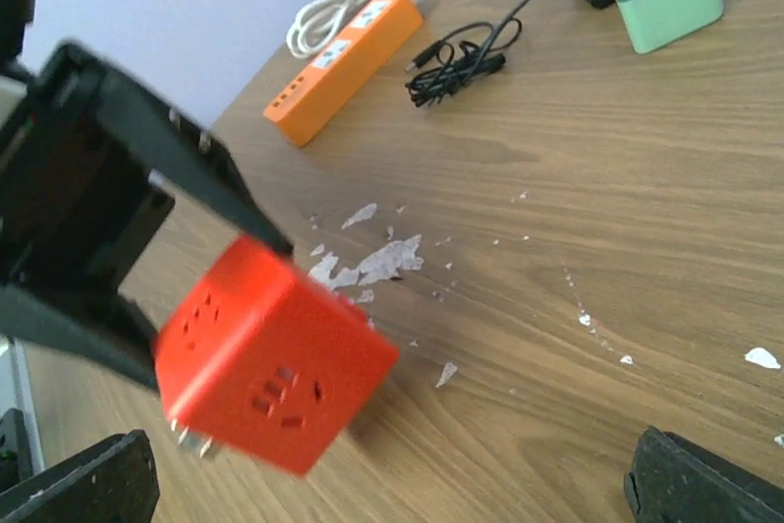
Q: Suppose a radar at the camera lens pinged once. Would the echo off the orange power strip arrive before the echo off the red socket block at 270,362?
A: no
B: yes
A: A
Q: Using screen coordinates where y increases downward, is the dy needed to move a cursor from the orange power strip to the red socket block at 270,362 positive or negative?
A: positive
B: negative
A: A
